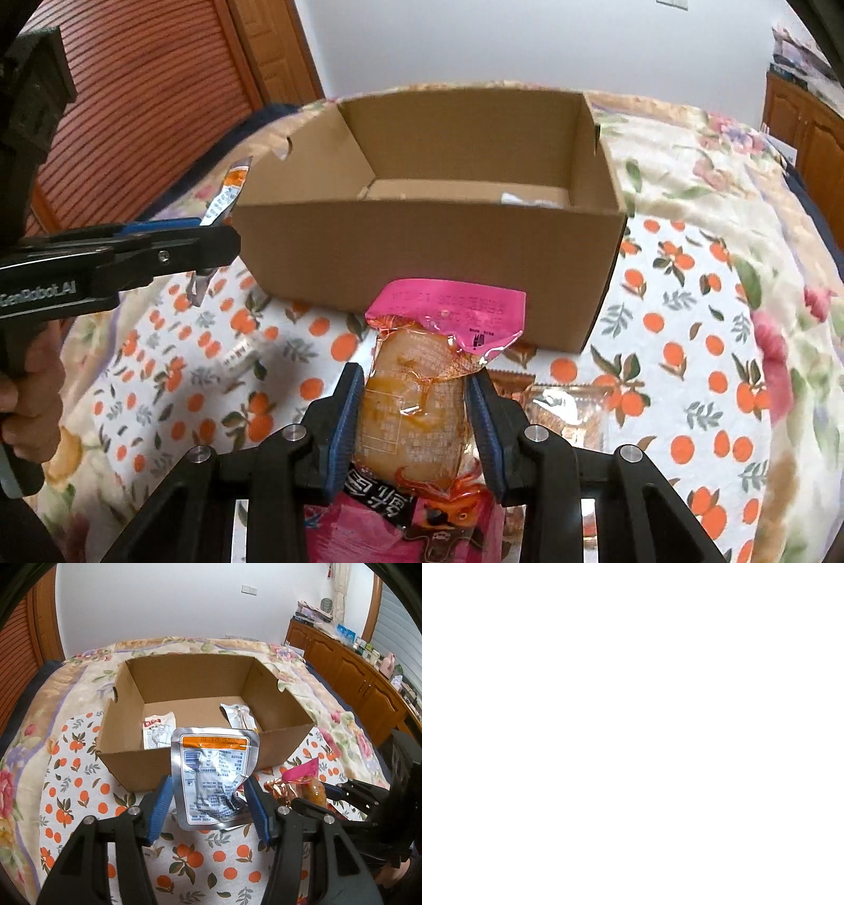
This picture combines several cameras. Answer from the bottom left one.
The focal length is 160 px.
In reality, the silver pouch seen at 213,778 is 0.055 m wide.
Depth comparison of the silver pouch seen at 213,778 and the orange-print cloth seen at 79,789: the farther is the orange-print cloth.
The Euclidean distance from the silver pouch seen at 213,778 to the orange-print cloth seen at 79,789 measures 0.276 m.
